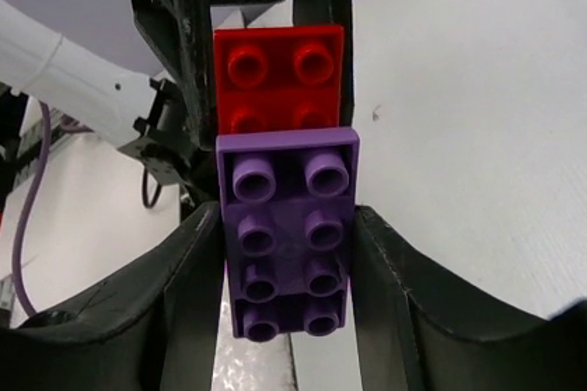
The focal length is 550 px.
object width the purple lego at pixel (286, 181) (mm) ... 29
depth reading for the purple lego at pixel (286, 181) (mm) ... 127
